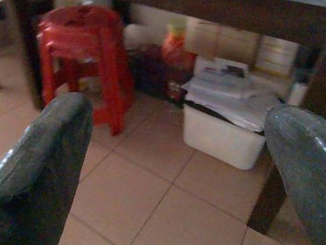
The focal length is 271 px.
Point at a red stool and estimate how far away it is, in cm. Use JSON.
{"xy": [82, 50], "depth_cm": 93.0}
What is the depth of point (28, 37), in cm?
105.2
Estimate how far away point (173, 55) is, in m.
1.240
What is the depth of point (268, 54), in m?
1.064
